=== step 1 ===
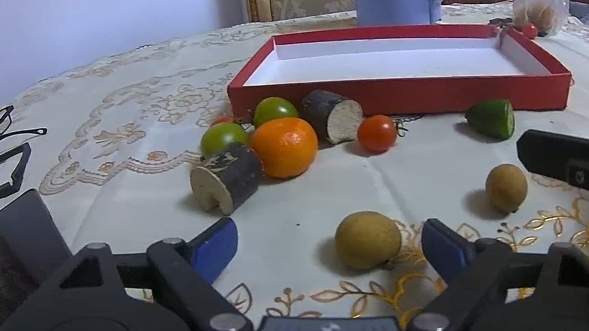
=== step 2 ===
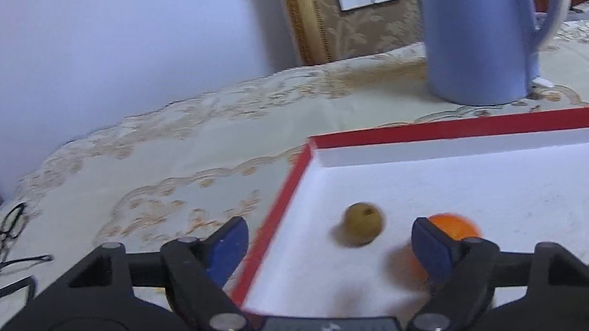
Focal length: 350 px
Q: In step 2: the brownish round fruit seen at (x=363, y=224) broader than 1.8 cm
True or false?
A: true
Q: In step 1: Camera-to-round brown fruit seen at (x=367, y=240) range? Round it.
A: The round brown fruit seen at (x=367, y=240) sits about 15 cm away.
